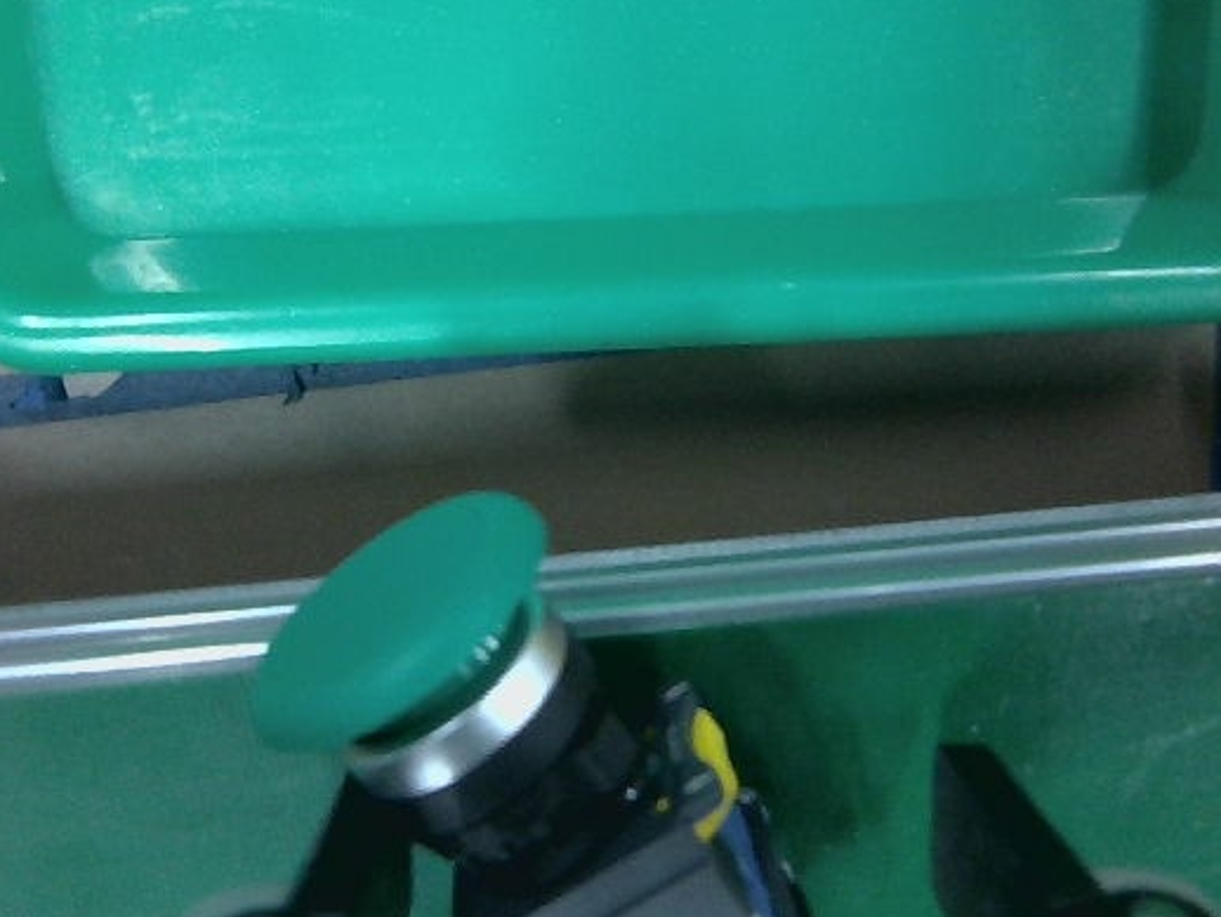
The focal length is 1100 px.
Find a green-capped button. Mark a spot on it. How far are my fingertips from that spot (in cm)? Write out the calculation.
Where the fingertips would meet: at (665, 793), depth ≈ 16.0 cm
Green-capped button: at (399, 628), depth ≈ 12.7 cm
Ahead = object depth − fingertip depth = 12.7 − 16.0 = -3.3 cm
Right of the fingertips ≈ -3.3 cm
Down from the fingertips ≈ -3.1 cm
Distance = √(ahead² + right² + down²) = √((-3.3)² + (-3.3)² + (-3.1)²) = 5.6 cm
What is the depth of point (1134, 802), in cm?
15.5
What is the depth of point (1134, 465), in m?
0.216
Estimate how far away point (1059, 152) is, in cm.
20.2
